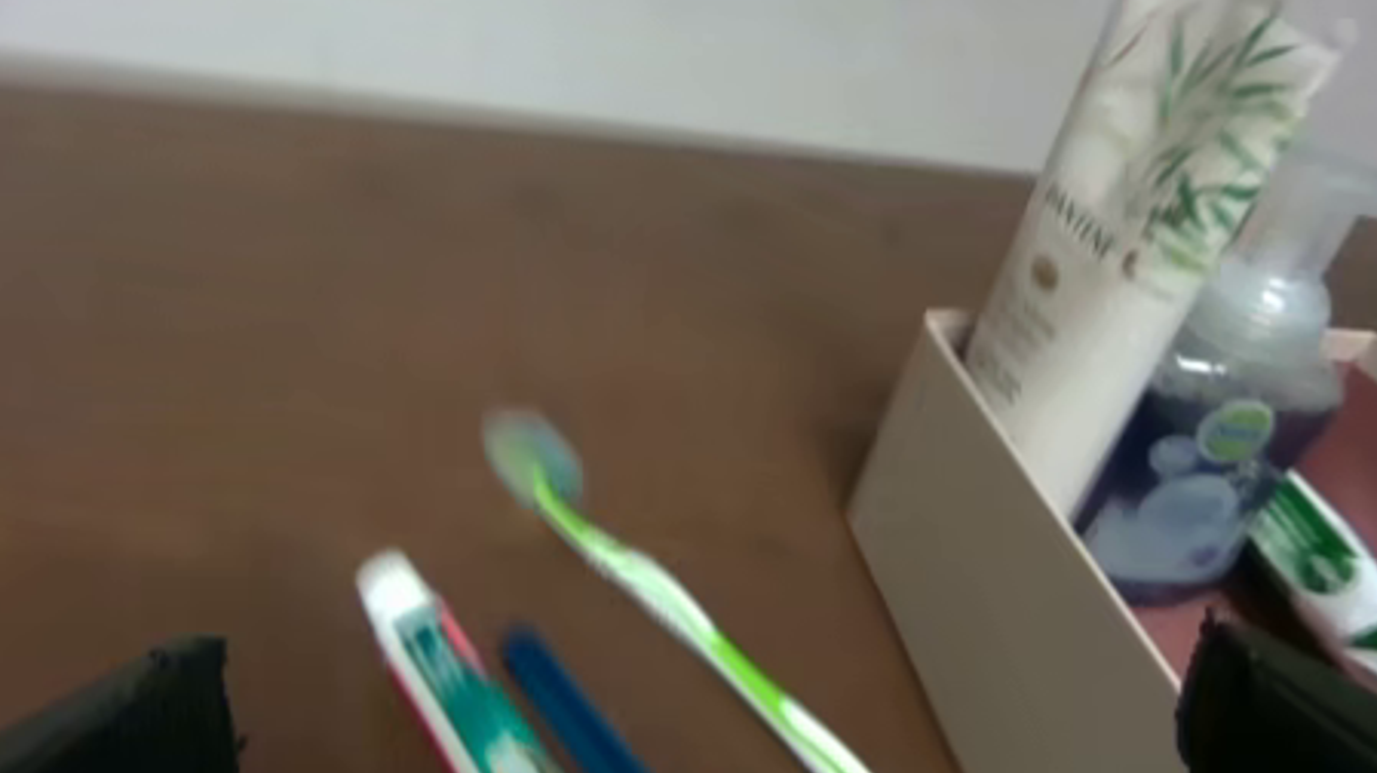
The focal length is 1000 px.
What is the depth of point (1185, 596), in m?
0.354
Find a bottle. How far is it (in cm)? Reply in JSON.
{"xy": [1243, 397], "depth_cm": 30.2}
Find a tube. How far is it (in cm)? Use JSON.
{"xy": [1209, 75], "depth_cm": 23.2}
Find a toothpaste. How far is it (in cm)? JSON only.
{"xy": [1344, 596], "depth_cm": 31.3}
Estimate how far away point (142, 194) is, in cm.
45.6
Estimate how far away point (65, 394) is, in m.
0.343
